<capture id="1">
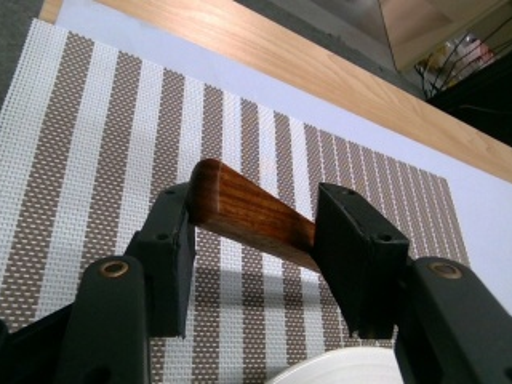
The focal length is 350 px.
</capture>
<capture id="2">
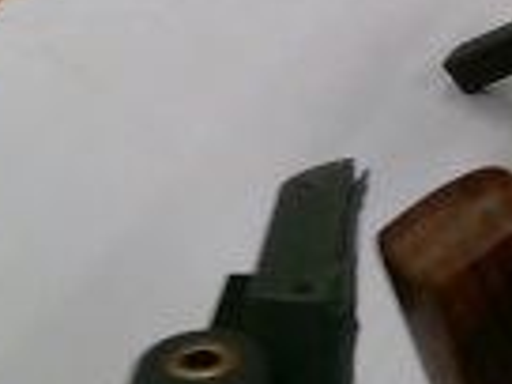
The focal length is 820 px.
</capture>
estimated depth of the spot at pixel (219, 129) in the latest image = 35.5cm
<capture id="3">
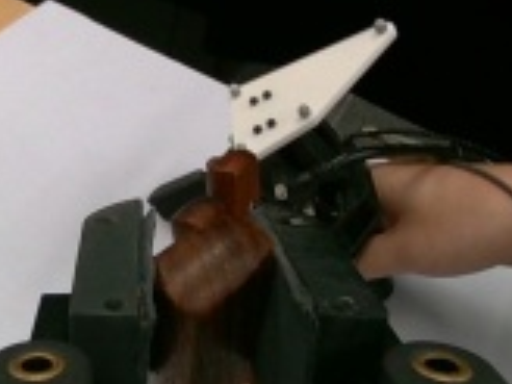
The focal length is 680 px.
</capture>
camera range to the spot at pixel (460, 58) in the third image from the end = 218.2cm
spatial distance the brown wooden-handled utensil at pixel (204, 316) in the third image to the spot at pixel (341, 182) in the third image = 25.3cm
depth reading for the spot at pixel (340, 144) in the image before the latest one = 35.5cm
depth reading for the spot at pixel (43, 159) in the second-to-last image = 34.0cm
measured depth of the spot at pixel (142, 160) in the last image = 46.3cm
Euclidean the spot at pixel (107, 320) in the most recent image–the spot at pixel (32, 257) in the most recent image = 32.9cm
